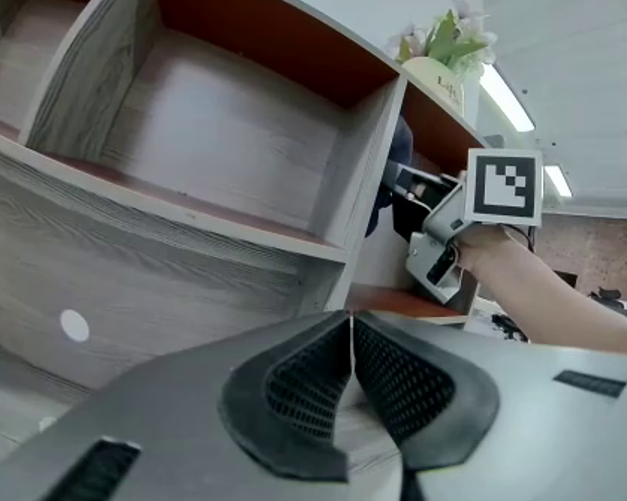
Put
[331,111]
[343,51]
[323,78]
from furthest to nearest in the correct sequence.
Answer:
[331,111] > [323,78] > [343,51]

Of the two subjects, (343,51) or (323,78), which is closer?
(343,51)

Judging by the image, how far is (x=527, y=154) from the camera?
0.399ft

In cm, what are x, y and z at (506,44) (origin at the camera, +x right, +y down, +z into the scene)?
(147.2, -154.8, 88.1)

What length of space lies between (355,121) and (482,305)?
2.335 m

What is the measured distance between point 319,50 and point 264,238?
212 mm

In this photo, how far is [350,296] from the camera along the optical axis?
30.5cm

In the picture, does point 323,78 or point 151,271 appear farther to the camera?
point 151,271

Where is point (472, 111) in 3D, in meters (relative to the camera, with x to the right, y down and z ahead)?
(0.387, -0.331, 0.399)

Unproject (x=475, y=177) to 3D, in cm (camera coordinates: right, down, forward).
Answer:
(13.4, -5.7, 15.2)

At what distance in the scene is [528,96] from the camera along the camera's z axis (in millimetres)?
1245

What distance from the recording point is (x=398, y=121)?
0.223 meters

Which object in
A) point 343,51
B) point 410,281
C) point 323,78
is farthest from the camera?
point 410,281

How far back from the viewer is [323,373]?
97 mm

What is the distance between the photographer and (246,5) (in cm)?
14.2

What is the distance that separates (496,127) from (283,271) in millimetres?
3176

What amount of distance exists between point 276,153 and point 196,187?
0.113 meters

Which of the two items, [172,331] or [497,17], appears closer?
[172,331]

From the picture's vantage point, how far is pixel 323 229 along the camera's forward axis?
0.279 meters

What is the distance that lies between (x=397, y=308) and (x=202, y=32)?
0.449 metres

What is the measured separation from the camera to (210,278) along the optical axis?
29.9 cm

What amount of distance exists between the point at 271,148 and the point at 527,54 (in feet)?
7.424

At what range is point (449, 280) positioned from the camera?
0.219 m
